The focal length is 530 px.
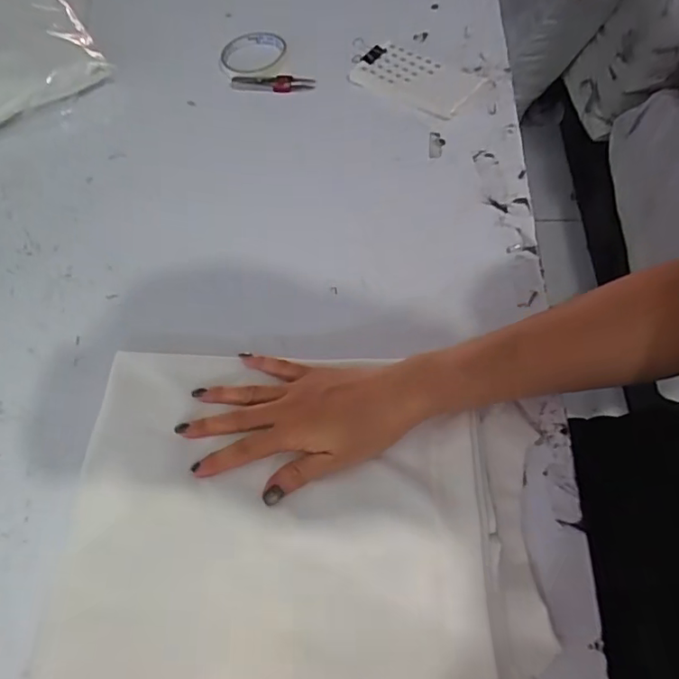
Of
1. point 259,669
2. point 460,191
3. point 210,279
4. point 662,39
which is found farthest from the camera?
point 662,39

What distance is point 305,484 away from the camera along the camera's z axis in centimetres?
38.8

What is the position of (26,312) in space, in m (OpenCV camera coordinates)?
(-0.306, -0.026, 0.497)

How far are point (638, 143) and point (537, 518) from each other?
1.263m

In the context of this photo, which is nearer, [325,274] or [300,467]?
[300,467]

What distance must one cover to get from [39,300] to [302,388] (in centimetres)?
29.3

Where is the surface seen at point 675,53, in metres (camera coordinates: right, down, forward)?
(0.721, -0.618, 1.248)

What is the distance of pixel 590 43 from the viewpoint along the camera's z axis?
4.980 feet

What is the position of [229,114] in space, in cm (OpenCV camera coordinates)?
(-13.5, -26.9, 64.2)

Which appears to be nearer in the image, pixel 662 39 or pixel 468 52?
pixel 468 52

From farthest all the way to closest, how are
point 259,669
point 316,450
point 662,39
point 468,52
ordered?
point 662,39
point 468,52
point 316,450
point 259,669

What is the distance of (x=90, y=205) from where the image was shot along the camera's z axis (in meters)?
0.568

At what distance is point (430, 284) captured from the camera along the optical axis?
513 mm

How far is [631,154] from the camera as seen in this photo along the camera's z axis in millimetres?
1370

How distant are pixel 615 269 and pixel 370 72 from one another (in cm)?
108.6

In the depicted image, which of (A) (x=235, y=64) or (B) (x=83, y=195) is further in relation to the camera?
(A) (x=235, y=64)

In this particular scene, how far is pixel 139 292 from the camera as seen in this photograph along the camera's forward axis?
1.648 ft

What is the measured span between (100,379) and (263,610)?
24.7 centimetres

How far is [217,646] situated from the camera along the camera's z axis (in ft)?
1.079

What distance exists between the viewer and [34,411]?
44.2 centimetres

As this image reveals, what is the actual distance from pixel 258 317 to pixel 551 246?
1346 millimetres

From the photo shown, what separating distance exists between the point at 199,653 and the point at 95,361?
0.878 feet

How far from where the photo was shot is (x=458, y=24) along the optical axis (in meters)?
0.755
